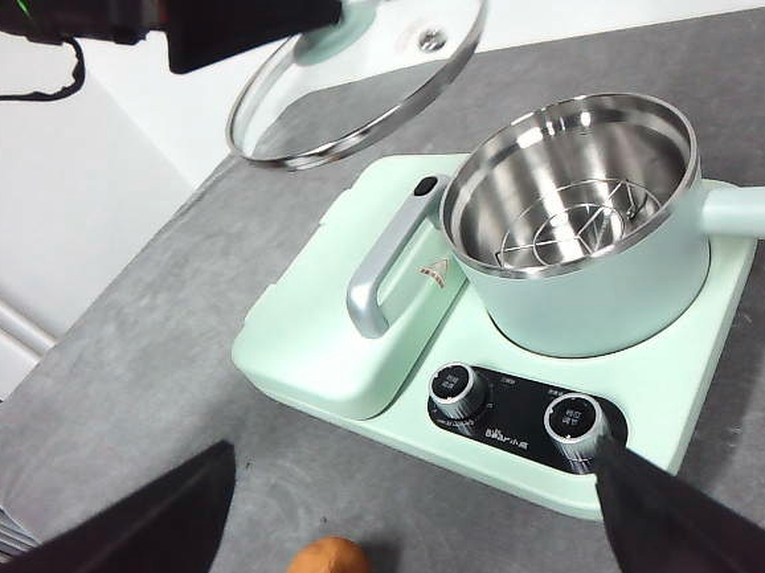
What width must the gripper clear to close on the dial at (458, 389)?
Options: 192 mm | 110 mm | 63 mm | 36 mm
36 mm

